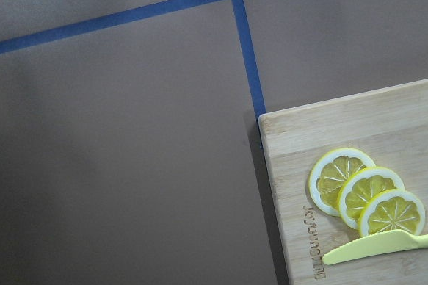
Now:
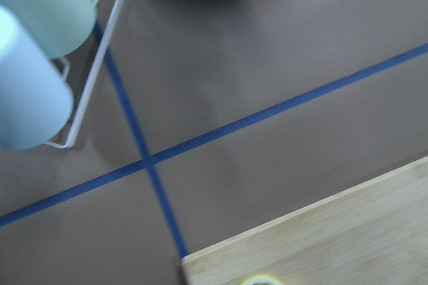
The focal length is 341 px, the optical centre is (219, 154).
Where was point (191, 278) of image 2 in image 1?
[267, 136]
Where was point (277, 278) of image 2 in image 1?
[370, 155]
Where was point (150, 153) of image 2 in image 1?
out of view
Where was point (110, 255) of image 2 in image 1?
[175, 98]
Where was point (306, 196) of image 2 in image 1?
[421, 68]
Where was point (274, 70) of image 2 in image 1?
out of view
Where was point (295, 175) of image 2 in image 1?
[414, 40]
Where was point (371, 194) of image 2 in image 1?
out of view
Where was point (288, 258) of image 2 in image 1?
[387, 135]
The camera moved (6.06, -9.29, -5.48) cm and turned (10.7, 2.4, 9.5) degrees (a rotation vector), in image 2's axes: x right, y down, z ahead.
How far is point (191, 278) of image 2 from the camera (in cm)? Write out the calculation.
Same point in image 1: (267, 136)
Lens distortion: small
Corrected for the turn = (267, 136) rotated by (-10.7, -2.4, -9.5) degrees = (254, 193)
Shift in y = 193 - 278 = -85 px
Pixels from centre = 193 - 154 = 39 px
Depth = (focal length × move down - pixels from centre × move ahead) / shift = (341 × (-9.29) - 39 × (-5.48)) / (-85) = (-3167.89 - (-213.72)) / (-85) = -2954.17 / (-85) = 34.8 cm
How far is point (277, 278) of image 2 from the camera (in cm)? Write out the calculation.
Same point in image 1: (370, 155)
Lens distortion: small
Corrected for the turn = (370, 155) rotated by (-10.7, -2.4, -9.5) degrees = (358, 195)
Shift in y = 195 - 278 = -83 px
Pixels from centre = 195 - 154 = 41 px
Depth = (focal length × move down - pixels from centre × move ahead) / shift = (341 × (-9.29) - 41 × (-5.48)) / (-83) = (-3167.89 - (-224.68)) / (-83) = -2943.21 / (-83) = 35.5 cm
